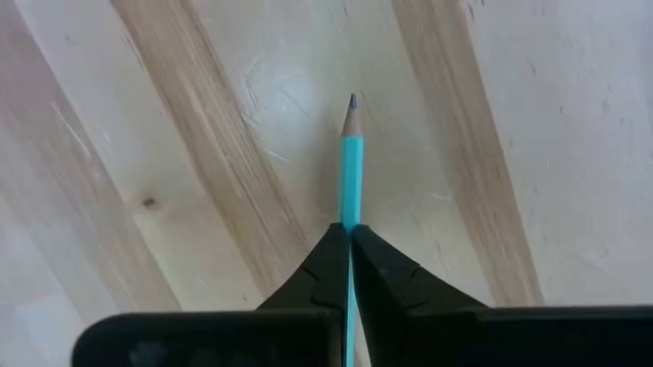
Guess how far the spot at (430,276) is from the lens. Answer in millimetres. The spot at (430,276) sits about 71 millimetres away.
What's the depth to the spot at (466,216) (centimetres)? Approximately 11.8 centimetres.
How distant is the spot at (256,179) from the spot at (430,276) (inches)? That's roughly 2.8 inches.
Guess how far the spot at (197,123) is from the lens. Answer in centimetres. 11.8 centimetres from the camera.
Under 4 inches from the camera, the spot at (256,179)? No.
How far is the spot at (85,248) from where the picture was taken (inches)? 5.3 inches or so.
